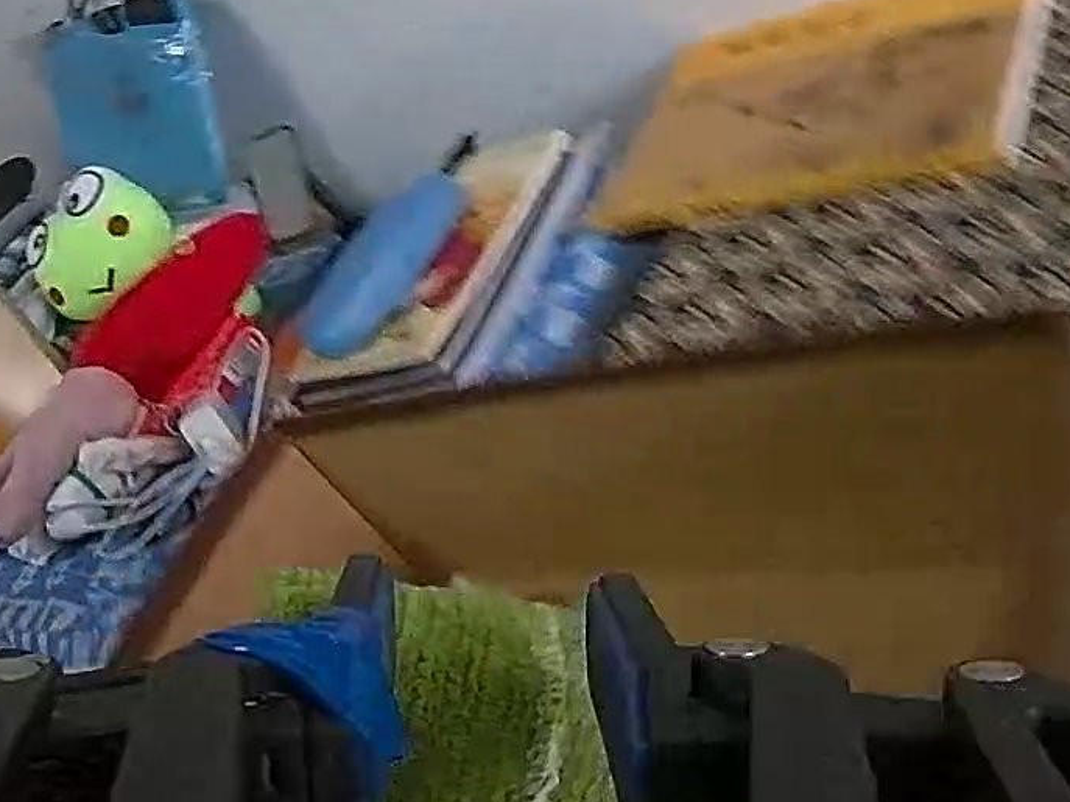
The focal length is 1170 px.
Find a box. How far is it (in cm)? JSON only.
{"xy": [896, 502], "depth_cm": 34.6}
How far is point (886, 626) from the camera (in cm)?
35.8
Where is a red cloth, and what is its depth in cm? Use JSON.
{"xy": [170, 312], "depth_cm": 86.4}
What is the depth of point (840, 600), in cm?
37.8
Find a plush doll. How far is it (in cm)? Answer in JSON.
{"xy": [5, 488], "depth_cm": 79.3}
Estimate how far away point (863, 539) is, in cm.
36.6
